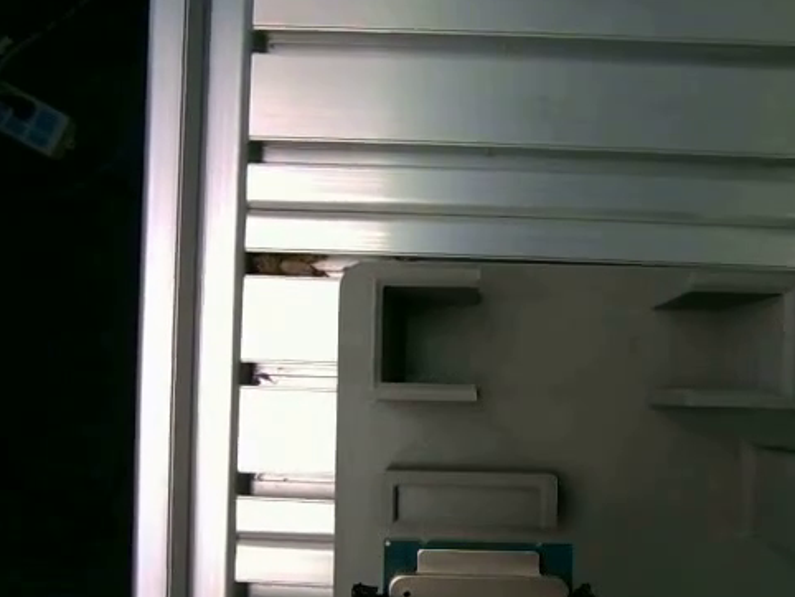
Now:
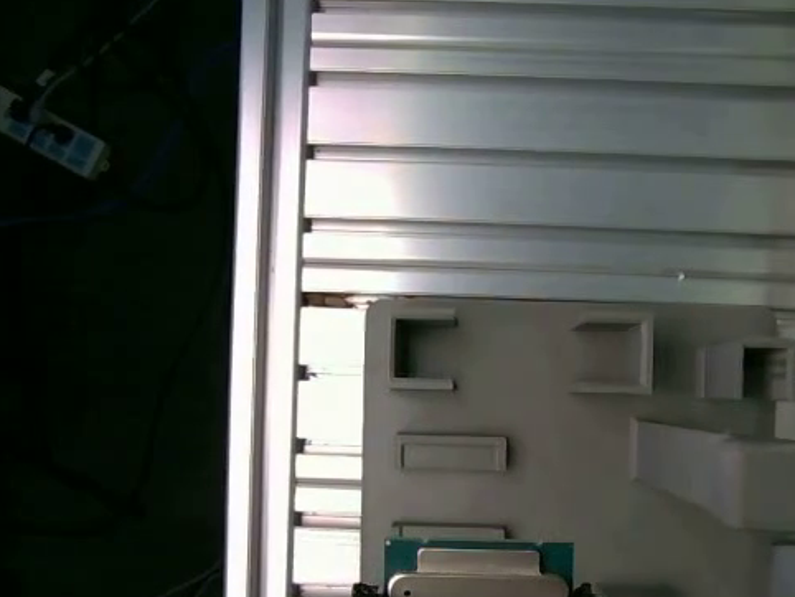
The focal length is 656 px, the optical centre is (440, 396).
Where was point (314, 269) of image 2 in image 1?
[263, 218]
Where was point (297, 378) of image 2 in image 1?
[239, 382]
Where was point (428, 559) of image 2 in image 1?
moved
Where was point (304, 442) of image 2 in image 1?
[251, 478]
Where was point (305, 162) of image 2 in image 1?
[251, 58]
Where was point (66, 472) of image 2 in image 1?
[29, 483]
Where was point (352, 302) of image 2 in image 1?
[321, 269]
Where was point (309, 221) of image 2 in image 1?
[256, 146]
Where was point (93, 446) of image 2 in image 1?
[58, 454]
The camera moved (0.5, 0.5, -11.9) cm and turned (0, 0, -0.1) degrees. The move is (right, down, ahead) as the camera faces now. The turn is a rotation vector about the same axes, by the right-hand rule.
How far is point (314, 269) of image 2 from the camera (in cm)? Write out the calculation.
Match in image 1: (263, 218)
Lens distortion: small
Without the rotation = (263, 218) rotated by (0, 0, 0.1) degrees = (263, 218)
Parallax in x = 263 - 314 = -51 px
Pixels from centre = 263 - 440 = -177 px
Depth = (focal length * move right - pixels from centre * move ahead) / parallax = (656 * 0.5 - (-177) * (-11.9)) / (-51) = (328 - 2106.3) / (-51) = -1778.3 / (-51) = 34.9 cm
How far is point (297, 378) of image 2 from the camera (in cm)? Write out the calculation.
Match in image 1: (239, 382)
Lens distortion: small
Without the rotation = (239, 382) rotated by (0, 0, 0.1) degrees = (239, 382)
Parallax in x = 239 - 297 = -58 px
Pixels from centre = 239 - 440 = -201 px
Depth = (focal length * move right - pixels from centre * move ahead) / parallax = (656 * 0.5 - (-201) * (-11.9)) / (-58) = (328 - 2391.9) / (-58) = -2063.9 / (-58) = 35.6 cm
